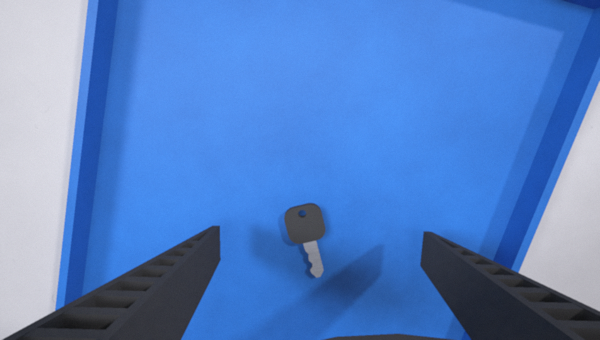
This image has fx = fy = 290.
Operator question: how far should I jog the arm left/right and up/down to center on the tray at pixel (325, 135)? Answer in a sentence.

To aim the arm at the tray, jog it 0.3 centimetres to the right and 4.8 centimetres up.

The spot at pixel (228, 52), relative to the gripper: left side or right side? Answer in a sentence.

Relative to the gripper, the spot at pixel (228, 52) is on the left.

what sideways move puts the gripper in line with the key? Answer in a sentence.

The arm's lateral step to align the jaws with the key is 0.6 centimetres to the left.

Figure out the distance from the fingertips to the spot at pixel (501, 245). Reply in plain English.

Distance from the fingertips to the spot at pixel (501, 245): 9.2 centimetres.

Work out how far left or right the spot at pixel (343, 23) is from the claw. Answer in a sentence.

For the fingers to line up with the spot at pixel (343, 23), the hand should shift 1.0 centimetres to the right.

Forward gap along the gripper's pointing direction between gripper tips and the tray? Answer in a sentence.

Only counting the approach direction, the tray is forward of the fingertip plane by 1.5 centimetres.

